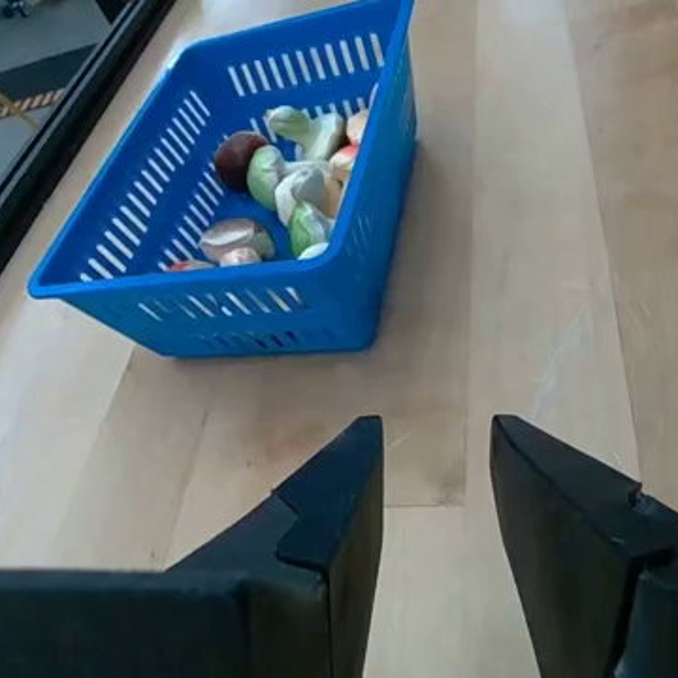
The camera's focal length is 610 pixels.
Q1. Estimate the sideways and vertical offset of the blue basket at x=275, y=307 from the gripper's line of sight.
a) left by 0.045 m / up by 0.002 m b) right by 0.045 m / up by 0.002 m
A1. a

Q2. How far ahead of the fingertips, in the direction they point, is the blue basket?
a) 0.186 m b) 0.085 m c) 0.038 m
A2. b

